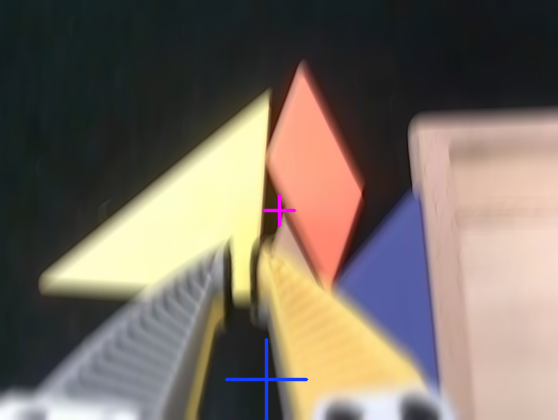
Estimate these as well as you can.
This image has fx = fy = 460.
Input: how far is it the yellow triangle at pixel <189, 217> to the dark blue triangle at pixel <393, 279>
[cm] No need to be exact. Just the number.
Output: 7
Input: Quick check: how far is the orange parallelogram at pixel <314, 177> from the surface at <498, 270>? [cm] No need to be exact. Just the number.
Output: 7
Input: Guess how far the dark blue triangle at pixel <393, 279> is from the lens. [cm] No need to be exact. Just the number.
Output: 15
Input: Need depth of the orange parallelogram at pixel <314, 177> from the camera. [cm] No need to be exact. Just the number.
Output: 16
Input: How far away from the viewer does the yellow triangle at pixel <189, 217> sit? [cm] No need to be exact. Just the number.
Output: 15
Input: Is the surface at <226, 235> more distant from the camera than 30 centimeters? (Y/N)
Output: N
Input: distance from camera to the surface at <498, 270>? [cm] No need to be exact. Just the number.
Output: 16
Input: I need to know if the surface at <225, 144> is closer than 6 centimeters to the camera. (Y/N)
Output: N
